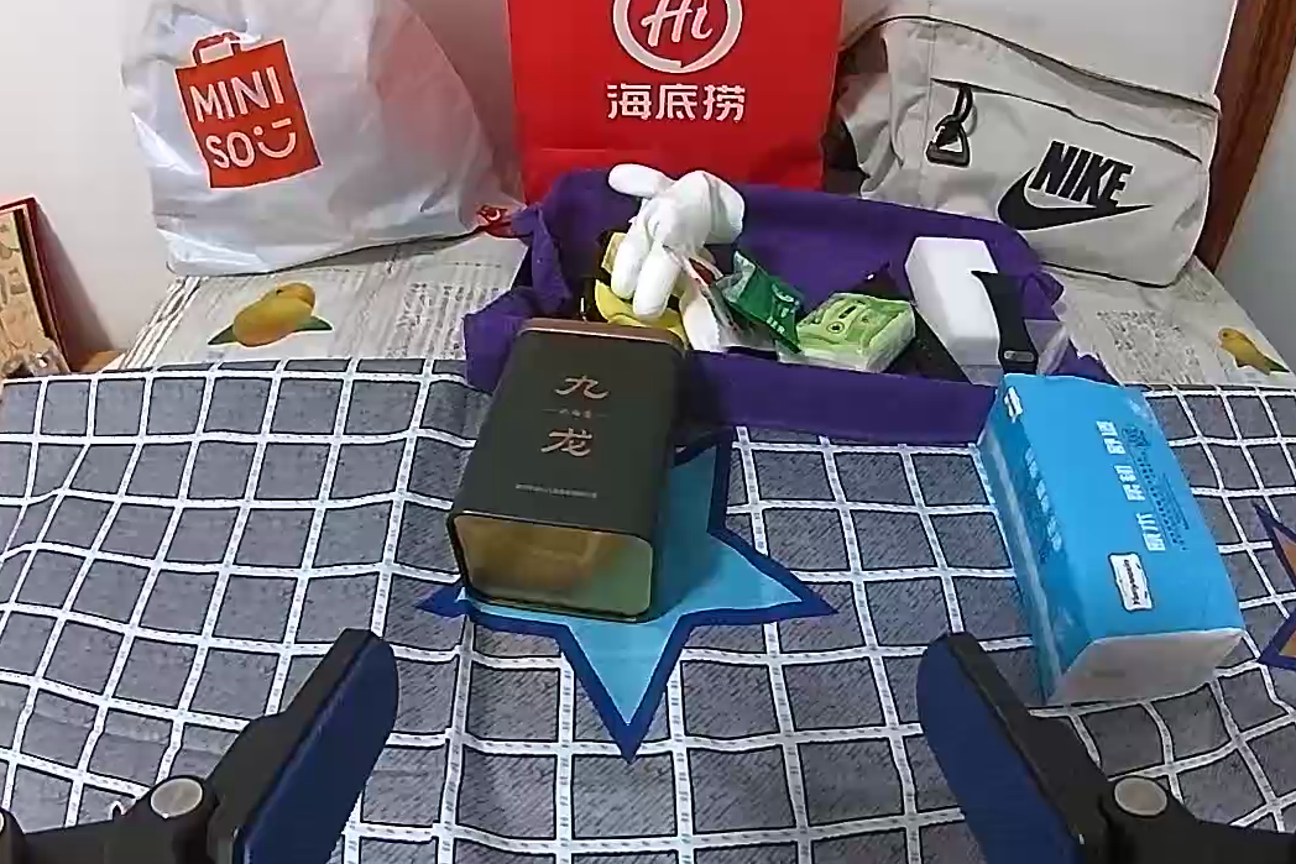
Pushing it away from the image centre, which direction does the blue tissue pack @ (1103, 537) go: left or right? Right.
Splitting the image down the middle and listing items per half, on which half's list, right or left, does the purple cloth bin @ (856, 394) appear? Right.
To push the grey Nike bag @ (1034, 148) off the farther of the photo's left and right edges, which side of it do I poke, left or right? Right.
